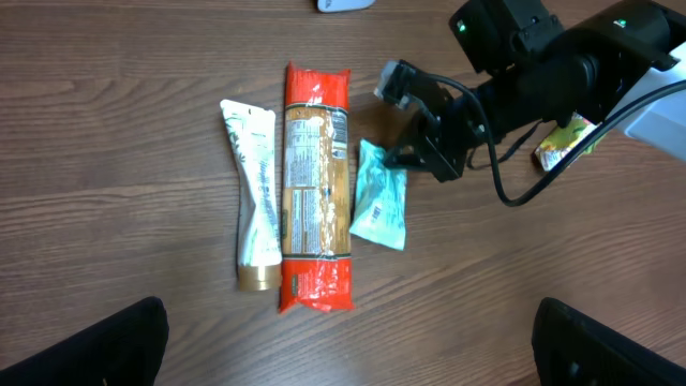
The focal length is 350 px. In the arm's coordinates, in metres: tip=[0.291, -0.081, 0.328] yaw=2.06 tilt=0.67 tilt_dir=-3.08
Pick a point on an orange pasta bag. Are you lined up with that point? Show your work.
Orange pasta bag: at (315, 219)
Where the gripper would land if lowered straight down: (256, 264)
Error right in the image ≈ 0.064 m
Error up in the image ≈ 0.051 m
Image right, in the arm's axes = (cos(yaw), sin(yaw)) = (cos(2.06), sin(2.06)) = (-0.470, 0.883)
Image up, in the arm's axes = (-sin(yaw), cos(yaw)) = (-0.883, -0.470)
Move = error right × image right + error up × image up = 0.064 × (-0.470, 0.883) + 0.051 × (-0.883, -0.470) = (-0.075, 0.033) m
Target = tip + move = (0.291, -0.081) + (-0.075, 0.033) = (0.216, -0.048) m
Length of the move = √((-0.075)² + 0.033²) = 0.082 m
Lined up (within 0.02 m)? 0.082 ≥ 0.02, so no
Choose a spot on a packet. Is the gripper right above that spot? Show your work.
Packet: at (382, 182)
Where the gripper would land if lowered straight down: (256, 264)
Error right in the image ≈ 0.152 m
Error up in the image ≈ 0.101 m
Image right, in the arm's axes = (cos(yaw), sin(yaw)) = (cos(2.06), sin(2.06)) = (-0.470, 0.883)
Image up, in the arm's axes = (-sin(yaw), cos(yaw)) = (-0.883, -0.470)
Move = error right × image right + error up × image up = 0.152 × (-0.470, 0.883) + 0.101 × (-0.883, -0.470) = (-0.161, 0.087) m
Target = tip + move = (0.291, -0.081) + (-0.161, 0.087) = (0.130, 0.006) m
Length of the move = √((-0.161)² + 0.087²) = 0.183 m
Lined up (within 0.02 m)? 0.183 ≥ 0.02, so no
